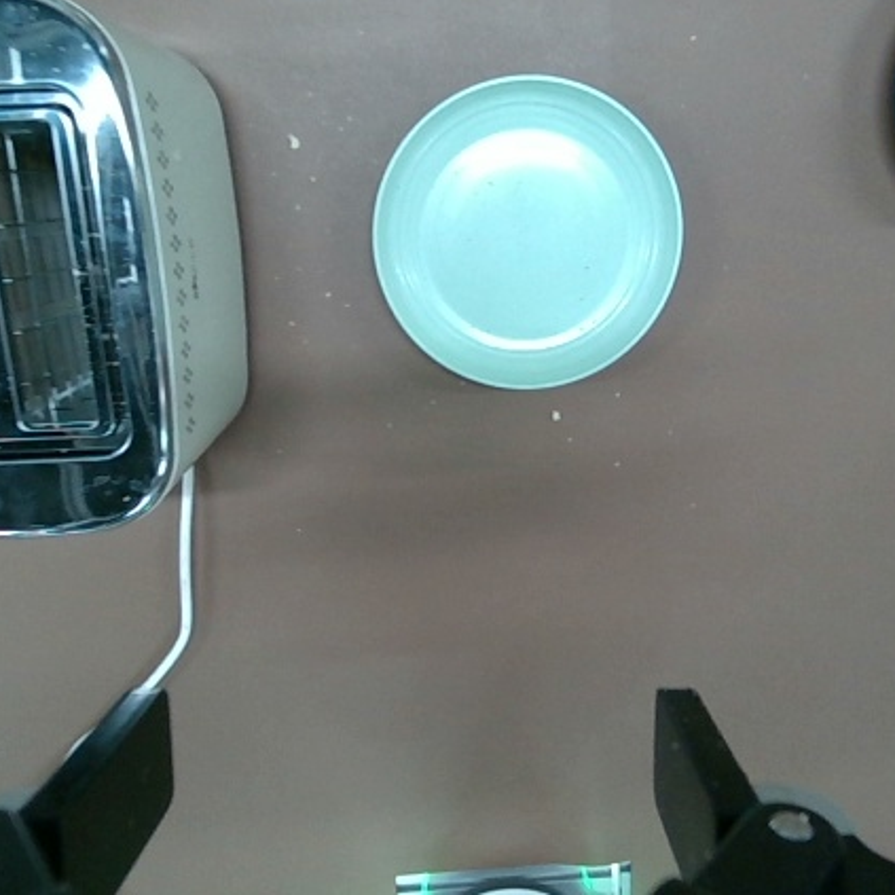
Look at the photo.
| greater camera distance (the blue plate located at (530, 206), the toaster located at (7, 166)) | The blue plate. |
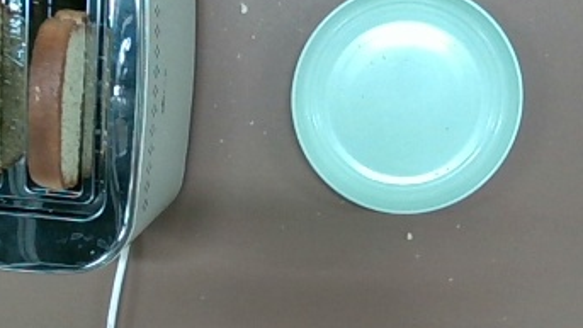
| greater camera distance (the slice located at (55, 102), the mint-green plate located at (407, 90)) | The mint-green plate. |
